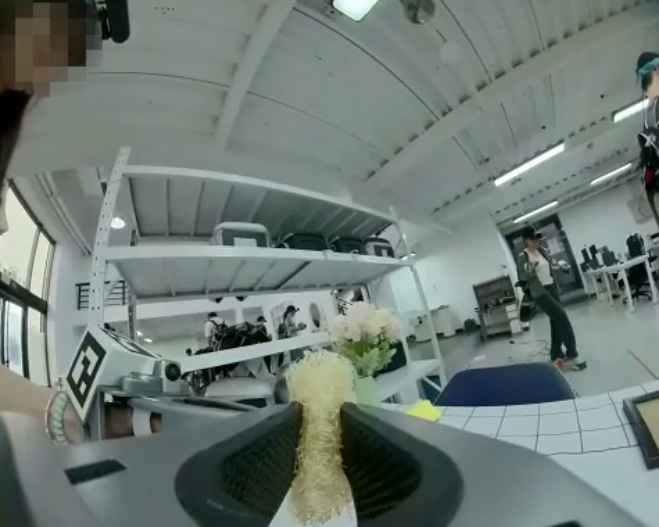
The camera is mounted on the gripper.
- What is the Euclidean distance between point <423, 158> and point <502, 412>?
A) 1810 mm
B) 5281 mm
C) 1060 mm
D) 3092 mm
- D) 3092 mm
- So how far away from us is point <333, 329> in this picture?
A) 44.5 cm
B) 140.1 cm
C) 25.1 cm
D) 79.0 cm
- A) 44.5 cm
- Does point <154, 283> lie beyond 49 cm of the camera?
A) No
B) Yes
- B) Yes
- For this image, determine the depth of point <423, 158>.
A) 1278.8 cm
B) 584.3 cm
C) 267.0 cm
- C) 267.0 cm
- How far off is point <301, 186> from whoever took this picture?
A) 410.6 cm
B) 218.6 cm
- B) 218.6 cm
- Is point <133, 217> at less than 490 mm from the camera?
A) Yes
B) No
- B) No
